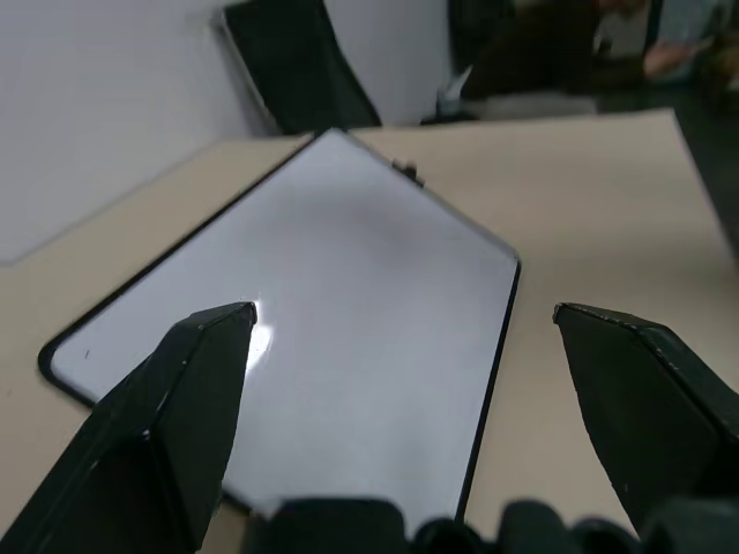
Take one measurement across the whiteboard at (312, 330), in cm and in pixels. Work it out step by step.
True span ≈ 19.9 cm
Endpoints: (180, 245), (479, 438)
Span in pixels = √((479 − 180)² + (438 − 245)²) = 356 px
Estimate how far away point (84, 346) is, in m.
0.19
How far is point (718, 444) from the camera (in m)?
0.06
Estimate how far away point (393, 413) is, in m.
0.24
